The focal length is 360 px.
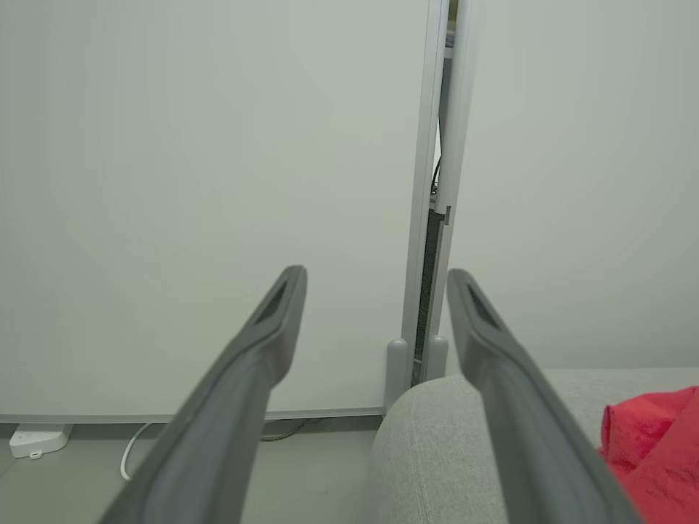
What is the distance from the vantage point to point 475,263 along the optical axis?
0.638 m

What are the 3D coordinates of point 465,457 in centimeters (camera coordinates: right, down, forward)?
(10.1, 17.1, 30.1)

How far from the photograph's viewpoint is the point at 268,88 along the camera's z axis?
20.63 inches

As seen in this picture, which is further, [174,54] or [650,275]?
[650,275]

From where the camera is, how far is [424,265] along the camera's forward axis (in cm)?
64.1

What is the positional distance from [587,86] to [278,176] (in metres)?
0.518

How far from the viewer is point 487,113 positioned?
0.548 metres

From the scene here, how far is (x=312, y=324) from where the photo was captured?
654 millimetres

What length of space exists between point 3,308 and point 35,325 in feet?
0.183

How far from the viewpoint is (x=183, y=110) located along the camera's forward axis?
53.0cm

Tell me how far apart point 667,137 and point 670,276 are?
0.944ft

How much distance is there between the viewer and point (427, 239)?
0.623 metres

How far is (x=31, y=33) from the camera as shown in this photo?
0.490 meters

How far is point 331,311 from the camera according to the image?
2.138ft

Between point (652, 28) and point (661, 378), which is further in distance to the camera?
point (652, 28)

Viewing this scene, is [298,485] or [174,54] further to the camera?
[298,485]

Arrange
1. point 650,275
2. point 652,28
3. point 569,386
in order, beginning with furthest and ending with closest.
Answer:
point 650,275 > point 652,28 > point 569,386

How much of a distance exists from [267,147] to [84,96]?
261 millimetres

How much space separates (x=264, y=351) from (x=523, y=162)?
61.6 cm

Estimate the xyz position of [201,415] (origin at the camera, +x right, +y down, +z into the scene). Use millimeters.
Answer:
(-26, 27, 64)

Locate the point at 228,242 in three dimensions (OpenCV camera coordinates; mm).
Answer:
(-197, -32, 599)

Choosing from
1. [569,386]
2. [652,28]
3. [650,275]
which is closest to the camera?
[569,386]

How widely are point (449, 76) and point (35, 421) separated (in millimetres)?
974
